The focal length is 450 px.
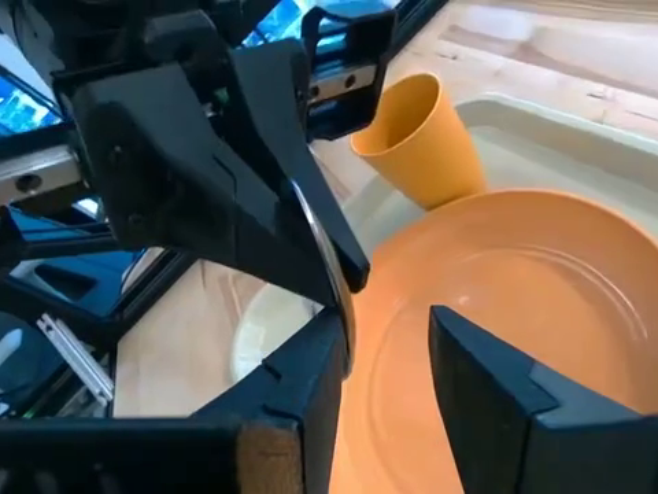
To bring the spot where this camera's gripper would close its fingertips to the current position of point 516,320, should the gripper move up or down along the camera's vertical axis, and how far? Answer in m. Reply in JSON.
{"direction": "down", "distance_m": 0.029}

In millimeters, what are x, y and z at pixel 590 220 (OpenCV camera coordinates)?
(158, -16, 261)

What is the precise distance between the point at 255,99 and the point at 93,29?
50 millimetres

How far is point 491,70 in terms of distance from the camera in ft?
1.481

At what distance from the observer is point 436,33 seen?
56.4 centimetres

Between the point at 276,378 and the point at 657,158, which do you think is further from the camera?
the point at 657,158

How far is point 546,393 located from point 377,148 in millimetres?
299

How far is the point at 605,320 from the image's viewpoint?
9.73 inches

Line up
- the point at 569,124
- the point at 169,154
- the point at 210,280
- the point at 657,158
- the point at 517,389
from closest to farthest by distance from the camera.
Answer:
the point at 517,389 → the point at 169,154 → the point at 657,158 → the point at 569,124 → the point at 210,280

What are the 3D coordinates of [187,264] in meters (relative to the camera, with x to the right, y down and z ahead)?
(-0.207, 0.025, 0.657)

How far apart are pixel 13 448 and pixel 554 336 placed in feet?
0.925

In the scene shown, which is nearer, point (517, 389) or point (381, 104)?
point (517, 389)

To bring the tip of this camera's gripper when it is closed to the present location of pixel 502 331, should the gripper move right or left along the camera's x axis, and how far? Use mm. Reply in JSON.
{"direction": "right", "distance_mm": 99}

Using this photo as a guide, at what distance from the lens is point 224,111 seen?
0.139 metres

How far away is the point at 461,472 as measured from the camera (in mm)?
83

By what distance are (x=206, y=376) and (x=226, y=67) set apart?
16.17 inches

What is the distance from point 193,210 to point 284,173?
0.029 metres

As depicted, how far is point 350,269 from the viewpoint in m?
0.118

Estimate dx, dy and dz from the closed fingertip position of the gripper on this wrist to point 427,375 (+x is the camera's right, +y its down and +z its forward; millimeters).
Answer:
(53, 70, 196)

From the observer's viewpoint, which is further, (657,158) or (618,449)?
(657,158)

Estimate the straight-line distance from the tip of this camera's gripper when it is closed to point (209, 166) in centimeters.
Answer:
6.1

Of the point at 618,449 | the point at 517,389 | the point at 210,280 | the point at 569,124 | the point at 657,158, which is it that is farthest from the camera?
the point at 210,280

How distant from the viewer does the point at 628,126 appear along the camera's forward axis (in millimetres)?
312

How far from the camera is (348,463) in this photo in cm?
29.4

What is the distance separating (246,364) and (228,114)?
0.331m

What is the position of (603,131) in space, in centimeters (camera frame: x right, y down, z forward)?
(18.9, -7.9, 29.6)

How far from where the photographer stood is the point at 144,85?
0.387ft
